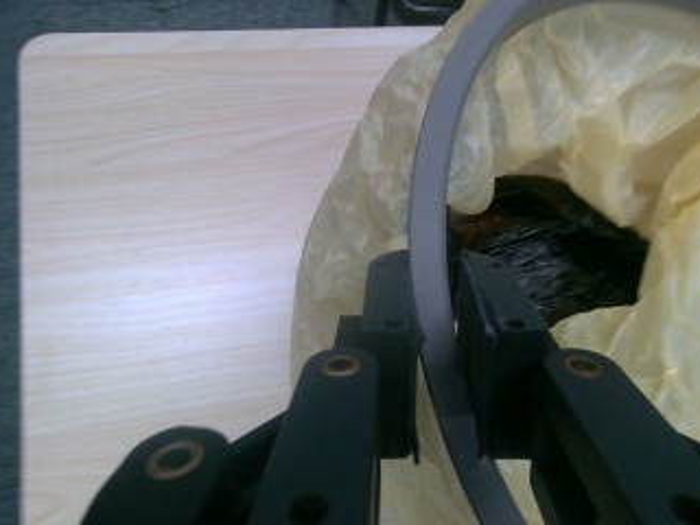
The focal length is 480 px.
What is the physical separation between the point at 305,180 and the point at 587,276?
0.246m

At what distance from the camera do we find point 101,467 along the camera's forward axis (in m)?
0.330

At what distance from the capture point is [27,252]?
0.358m

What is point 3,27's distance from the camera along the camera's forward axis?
1098 mm

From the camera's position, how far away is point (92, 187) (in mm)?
372

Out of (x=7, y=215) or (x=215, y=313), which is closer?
(x=215, y=313)

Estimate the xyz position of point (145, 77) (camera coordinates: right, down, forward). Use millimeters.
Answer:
(-164, -150, 397)

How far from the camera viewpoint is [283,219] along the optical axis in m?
0.383

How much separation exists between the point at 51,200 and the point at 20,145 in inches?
1.95

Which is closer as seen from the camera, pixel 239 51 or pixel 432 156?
pixel 432 156

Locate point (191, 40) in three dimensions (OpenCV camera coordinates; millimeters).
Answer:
(-132, -187, 409)

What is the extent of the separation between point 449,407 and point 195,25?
126.7cm

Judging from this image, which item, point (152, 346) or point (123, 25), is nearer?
point (152, 346)

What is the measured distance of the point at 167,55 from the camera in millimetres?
404

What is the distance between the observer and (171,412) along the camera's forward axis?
34.3 centimetres

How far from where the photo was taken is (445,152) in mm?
108

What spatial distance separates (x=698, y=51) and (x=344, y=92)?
0.295 meters
